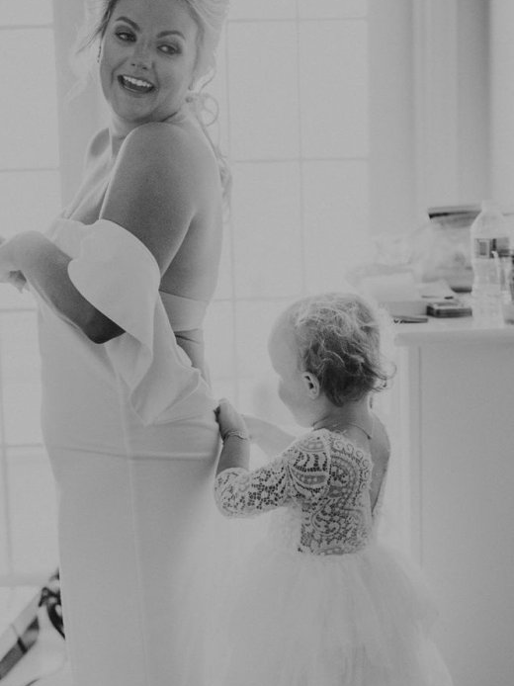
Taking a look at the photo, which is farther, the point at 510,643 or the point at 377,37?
the point at 377,37

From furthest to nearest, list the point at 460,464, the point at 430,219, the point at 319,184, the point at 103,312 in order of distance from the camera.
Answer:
1. the point at 319,184
2. the point at 430,219
3. the point at 460,464
4. the point at 103,312

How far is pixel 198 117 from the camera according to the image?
151 centimetres

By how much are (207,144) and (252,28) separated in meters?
1.20

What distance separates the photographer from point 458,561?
162cm

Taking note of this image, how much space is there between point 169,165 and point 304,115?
1.27 meters

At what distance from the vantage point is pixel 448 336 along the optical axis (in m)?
1.56

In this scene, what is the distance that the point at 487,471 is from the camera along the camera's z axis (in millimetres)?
1613

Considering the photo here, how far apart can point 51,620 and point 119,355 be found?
1.33 meters

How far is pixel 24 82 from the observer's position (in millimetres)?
2497

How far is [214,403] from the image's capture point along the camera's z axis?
1.47 m

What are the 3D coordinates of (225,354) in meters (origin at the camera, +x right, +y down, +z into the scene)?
(-0.09, 0.03, 2.63)

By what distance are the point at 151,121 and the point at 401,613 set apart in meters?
0.81

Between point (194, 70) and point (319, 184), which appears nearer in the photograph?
point (194, 70)

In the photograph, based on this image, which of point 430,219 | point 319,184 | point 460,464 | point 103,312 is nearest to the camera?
point 103,312

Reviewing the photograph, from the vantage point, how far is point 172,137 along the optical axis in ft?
4.40

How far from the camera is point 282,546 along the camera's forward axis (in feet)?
4.54

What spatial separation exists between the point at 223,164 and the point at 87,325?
1.30 feet

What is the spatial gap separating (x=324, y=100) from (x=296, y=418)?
133 centimetres

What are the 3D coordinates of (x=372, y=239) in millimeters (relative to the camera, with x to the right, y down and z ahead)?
(280, -251, 2294)

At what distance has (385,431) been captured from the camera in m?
1.45

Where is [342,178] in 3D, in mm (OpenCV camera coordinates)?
(230, -442, 2538)
